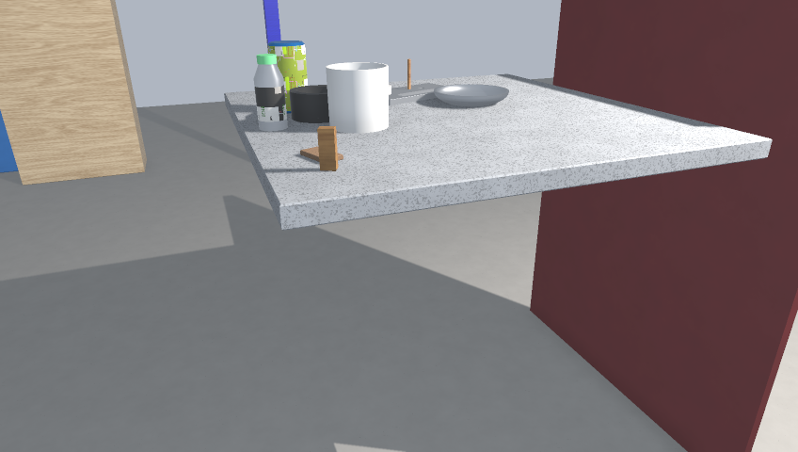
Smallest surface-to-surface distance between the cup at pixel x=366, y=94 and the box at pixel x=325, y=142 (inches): 7.1 inches
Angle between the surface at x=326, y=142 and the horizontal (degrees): 90°
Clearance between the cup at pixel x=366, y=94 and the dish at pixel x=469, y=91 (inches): 6.5 inches
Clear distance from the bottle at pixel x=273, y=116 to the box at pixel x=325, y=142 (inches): 8.8 inches
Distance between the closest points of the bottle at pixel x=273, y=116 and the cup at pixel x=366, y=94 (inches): 2.7 inches
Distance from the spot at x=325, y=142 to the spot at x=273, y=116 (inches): 9.5 inches
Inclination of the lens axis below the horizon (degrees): 23°
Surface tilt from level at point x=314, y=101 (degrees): 90°
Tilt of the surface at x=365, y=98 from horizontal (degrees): 90°
